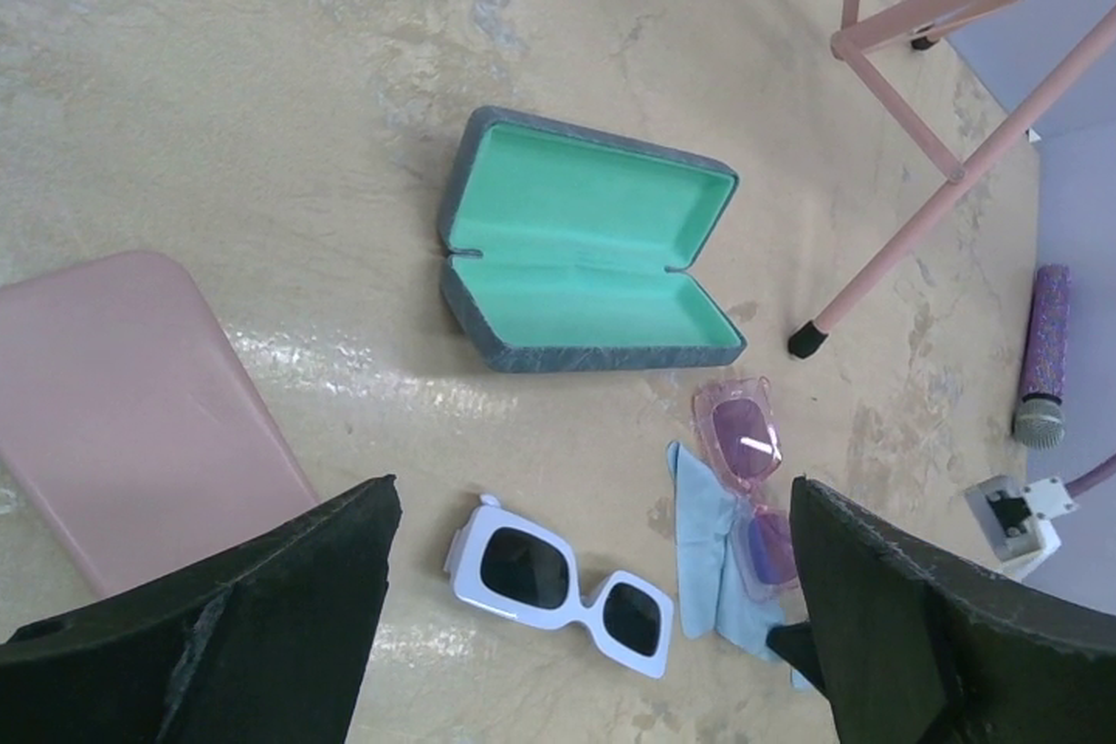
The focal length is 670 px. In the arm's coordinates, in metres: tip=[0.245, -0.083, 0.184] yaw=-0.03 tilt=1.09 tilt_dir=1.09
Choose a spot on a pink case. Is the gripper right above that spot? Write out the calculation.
Pink case: pixel (113, 406)
Going straight down, the gripper lands at: (340, 458)
Offset right in the image ≈ -0.080 m
Offset up in the image ≈ 0.019 m
Image right, in the arm's axes = (cos(yaw), sin(yaw)) = (cos(-0.03), sin(-0.03)) = (1.000, -0.030)
Image up, in the arm's axes = (-sin(yaw), cos(yaw)) = (0.030, 1.000)
Move = offset right × image right + offset up × image up = -0.080 × (1.000, -0.030) + 0.019 × (0.030, 1.000) = (-0.079, 0.021) m
Goal = tip + move = (0.245, -0.083) + (-0.079, 0.021) = (0.166, -0.062) m
Length of the move = √((-0.079)² + 0.021²) = 0.082 m
Lined up (within 0.02 m)? 0.082 ≥ 0.02, so no
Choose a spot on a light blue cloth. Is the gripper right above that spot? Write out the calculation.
Light blue cloth: pixel (716, 605)
Going straight down, the gripper lands at: (340, 458)
Offset right in the image ≈ 0.239 m
Offset up in the image ≈ -0.098 m
Image right, in the arm's axes = (cos(yaw), sin(yaw)) = (cos(-0.03), sin(-0.03)) = (1.000, -0.030)
Image up, in the arm's axes = (-sin(yaw), cos(yaw)) = (0.030, 1.000)
Move = offset right × image right + offset up × image up = 0.239 × (1.000, -0.030) + (-0.098) × (0.030, 1.000) = (0.236, -0.105) m
Goal = tip + move = (0.245, -0.083) + (0.236, -0.105) = (0.481, -0.188) m
Length of the move = √(0.236² + (-0.105)²) = 0.258 m
Lined up (within 0.02 m)? 0.258 ≥ 0.02, so no
